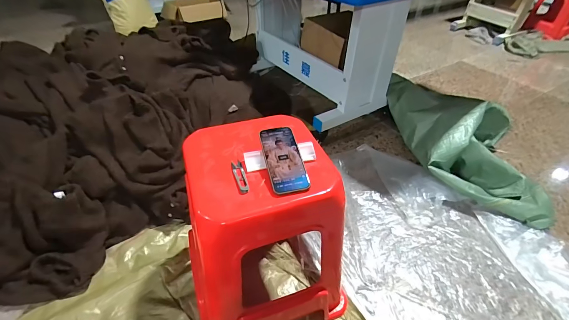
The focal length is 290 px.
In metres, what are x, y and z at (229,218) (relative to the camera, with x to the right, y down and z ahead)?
(-0.102, 0.109, 0.549)

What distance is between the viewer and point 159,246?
103.7cm

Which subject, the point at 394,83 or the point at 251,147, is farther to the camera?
the point at 394,83

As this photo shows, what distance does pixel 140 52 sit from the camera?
1283 millimetres

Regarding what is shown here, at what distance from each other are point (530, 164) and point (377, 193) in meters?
0.851

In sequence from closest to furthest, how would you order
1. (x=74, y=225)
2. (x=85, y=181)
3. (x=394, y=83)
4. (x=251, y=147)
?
(x=251, y=147)
(x=74, y=225)
(x=85, y=181)
(x=394, y=83)

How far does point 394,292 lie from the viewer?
945 millimetres

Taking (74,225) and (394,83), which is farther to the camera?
(394,83)

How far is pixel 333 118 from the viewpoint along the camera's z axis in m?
1.447

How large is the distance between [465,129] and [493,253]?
19.58 inches

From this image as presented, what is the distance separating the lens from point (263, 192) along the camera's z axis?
57.1 cm

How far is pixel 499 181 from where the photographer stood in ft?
3.960

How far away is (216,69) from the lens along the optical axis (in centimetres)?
135.0

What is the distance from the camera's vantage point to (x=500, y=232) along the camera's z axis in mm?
1127

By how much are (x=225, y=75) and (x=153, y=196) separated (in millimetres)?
635

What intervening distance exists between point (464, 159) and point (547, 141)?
776 millimetres

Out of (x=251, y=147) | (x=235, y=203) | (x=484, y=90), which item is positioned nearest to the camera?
(x=235, y=203)

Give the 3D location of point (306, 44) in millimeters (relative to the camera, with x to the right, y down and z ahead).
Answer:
(136, -702, 1795)

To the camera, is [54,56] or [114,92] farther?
[54,56]

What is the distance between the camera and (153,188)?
3.396ft

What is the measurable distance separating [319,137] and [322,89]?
259 millimetres

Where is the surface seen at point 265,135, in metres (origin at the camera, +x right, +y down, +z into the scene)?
(-0.040, -0.054, 0.641)

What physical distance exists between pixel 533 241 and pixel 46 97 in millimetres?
1857
